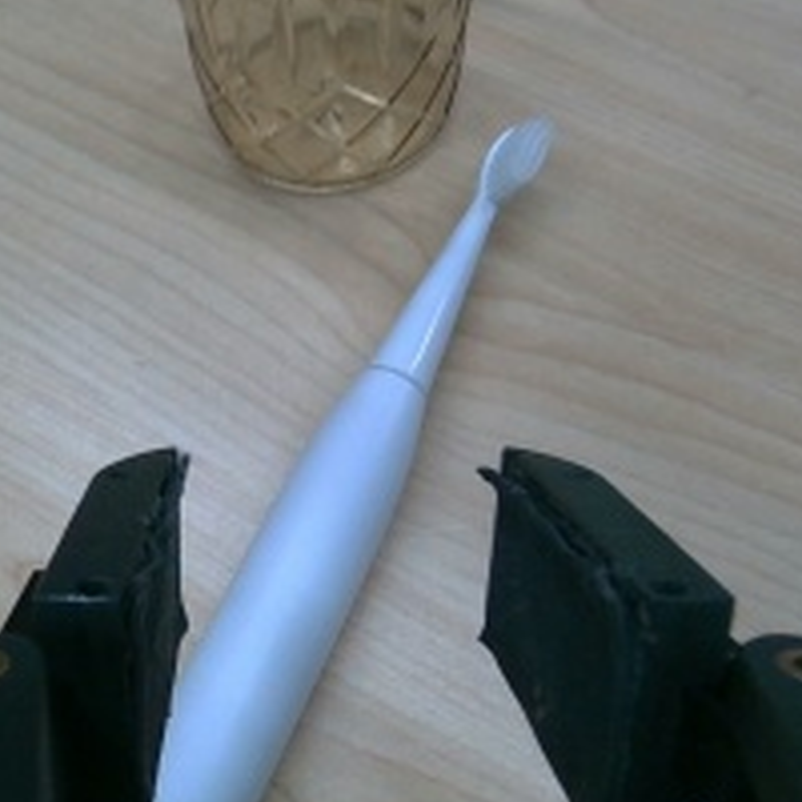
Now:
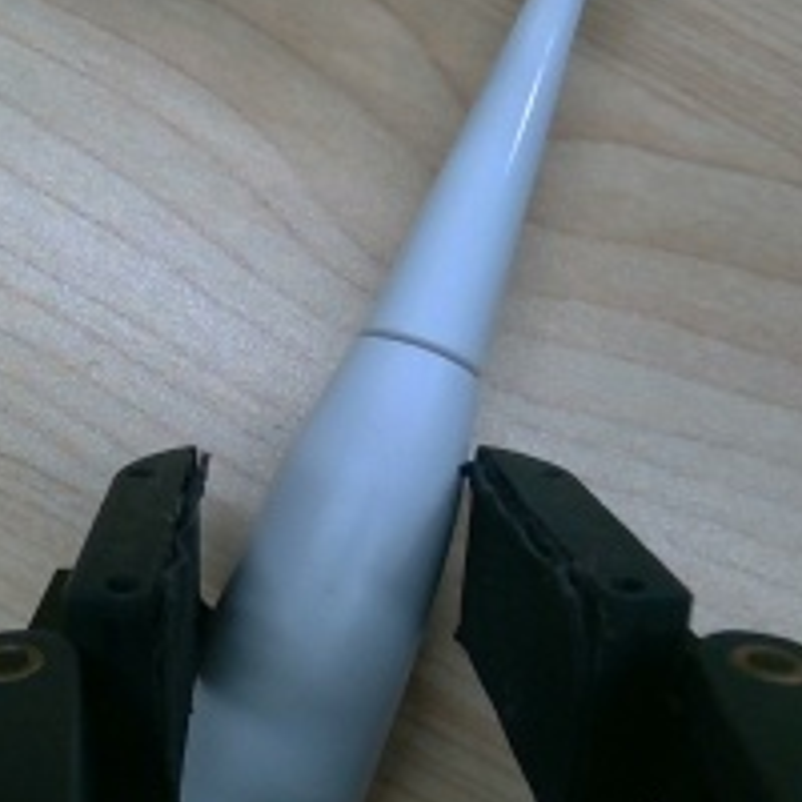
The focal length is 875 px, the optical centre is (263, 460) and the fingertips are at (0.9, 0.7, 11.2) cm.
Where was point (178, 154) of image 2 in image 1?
[282, 294]
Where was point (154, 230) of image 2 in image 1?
[262, 332]
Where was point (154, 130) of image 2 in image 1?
[269, 282]
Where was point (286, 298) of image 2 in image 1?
[335, 370]
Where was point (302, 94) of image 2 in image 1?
[351, 268]
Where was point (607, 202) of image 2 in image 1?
[516, 329]
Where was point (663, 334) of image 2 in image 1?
[545, 398]
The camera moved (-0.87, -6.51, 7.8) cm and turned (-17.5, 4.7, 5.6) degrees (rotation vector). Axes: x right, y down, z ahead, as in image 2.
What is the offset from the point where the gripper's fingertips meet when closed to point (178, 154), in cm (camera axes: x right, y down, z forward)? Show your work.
Match in image 1: (282, 294)
Lens distortion: small
With the camera's turn undone = (282, 294) rotated by (17.5, -4.7, -5.6) degrees = (175, -8)
Disparity in y = -8 − 154 = -162 px
Pixels from centre = -8 − 460 = -468 px
Depth = (focal length × move down − pixels from centre × move ahead) ÷ disparity = (875 × (-6.51) − (-468) × 7.8) ÷ (-162) = (-5696.25 − (-3650.4)) ÷ (-162) = -2045.85 ÷ (-162) = 12.6 cm
Right of the camera = (x − centre x) × depth ÷ focal length = (178 − 263) × 12.6 ÷ 875 = -1.2 cm
Down from the camera = (y − centre y) × depth ÷ focal length = (154 − 460) × 12.6 ÷ 875 = -4.4 cm
From the fingertips = (right, down, depth) − fingertips = (-1.2, -4.4, 12.6) − (0.9, 0.7, 11.2) = (-2.1, -5.1, 1.4) cm
Is that point where the fingertips would close? no
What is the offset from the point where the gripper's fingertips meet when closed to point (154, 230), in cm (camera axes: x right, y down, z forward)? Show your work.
Match in image 1: (262, 332)
Lens distortion: small
With the camera's turn undone = (262, 332) rotated by (17.5, -4.7, -5.6) degrees = (158, 40)
Disparity in y = 40 − 230 = -190 px
Pixels from centre = 40 − 460 = -420 px
Depth = (focal length × move down − pixels from centre × move ahead) ÷ disparity = (875 × (-6.51) − (-420) × 7.8) ÷ (-190) = (-5696.25 − (-3276)) ÷ (-190) = -2420.25 ÷ (-190) = 12.7 cm
Right of the camera = (x − centre x) × depth ÷ focal length = (154 − 263) × 12.7 ÷ 875 = -1.6 cm
Down from the camera = (y − centre y) × depth ÷ focal length = (230 − 460) × 12.7 ÷ 875 = -3.3 cm
From the fingertips = (right, down, depth) − fingertips = (-1.6, -3.3, 12.7) − (0.9, 0.7, 11.2) = (-2.5, -4.0, 1.5) cm
Is that point where the fingertips would close? no
